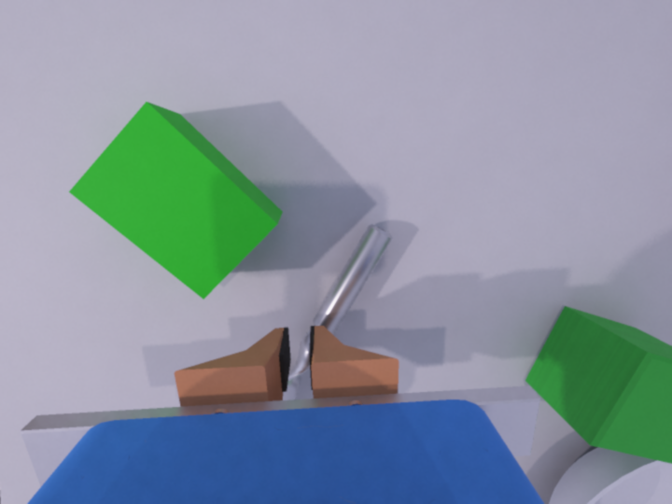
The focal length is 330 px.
| the block located at (177, 198)/the surface at (613, 259) farther from lens | surface at (613, 259) |
| depth of the surface at (115, 97) (centimetres) | 11.9 |
| camera-to-surface at (85, 366) distance (centimetres) | 14.5 |
| the surface at (567, 77) depth (centimetres) | 13.1 |
| the surface at (499, 248) camera range (centimetres) | 14.8 |
| the surface at (499, 248) to the block located at (177, 198) straight line (centimetres) | 13.1 |
| the surface at (559, 158) z-depth (centimetres) | 13.9 |
